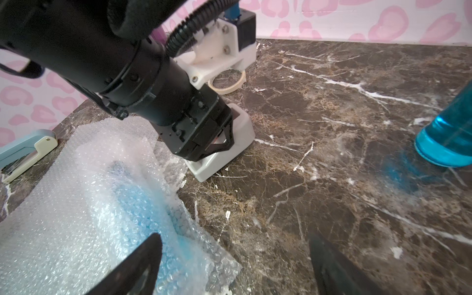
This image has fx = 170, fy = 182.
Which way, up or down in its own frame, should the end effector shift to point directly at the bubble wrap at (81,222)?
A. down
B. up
A. down
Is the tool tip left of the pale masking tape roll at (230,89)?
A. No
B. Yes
A. No
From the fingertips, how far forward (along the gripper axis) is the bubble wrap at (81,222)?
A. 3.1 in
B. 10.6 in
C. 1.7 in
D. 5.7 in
D. 5.7 in
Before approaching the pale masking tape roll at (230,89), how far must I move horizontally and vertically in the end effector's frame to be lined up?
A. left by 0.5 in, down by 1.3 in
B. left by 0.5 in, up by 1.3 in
B. left by 0.5 in, up by 1.3 in
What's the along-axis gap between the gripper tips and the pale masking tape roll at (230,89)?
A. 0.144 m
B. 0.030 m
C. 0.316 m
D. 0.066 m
C. 0.316 m
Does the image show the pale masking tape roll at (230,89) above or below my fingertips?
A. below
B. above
B. above
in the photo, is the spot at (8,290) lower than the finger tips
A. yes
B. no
A. yes
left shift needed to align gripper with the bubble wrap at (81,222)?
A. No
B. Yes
B. Yes
